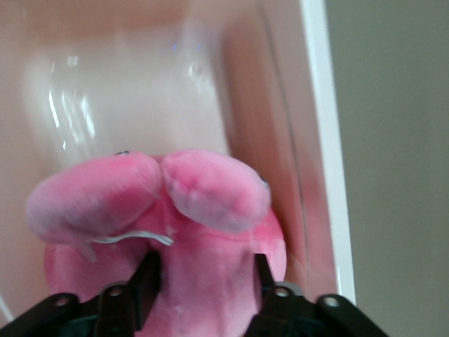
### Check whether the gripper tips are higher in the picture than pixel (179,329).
Yes.

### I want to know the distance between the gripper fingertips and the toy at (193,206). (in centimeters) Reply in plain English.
Measured from the fingertips, the toy at (193,206) is 4.9 centimeters away.

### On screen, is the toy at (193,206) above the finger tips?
Yes.

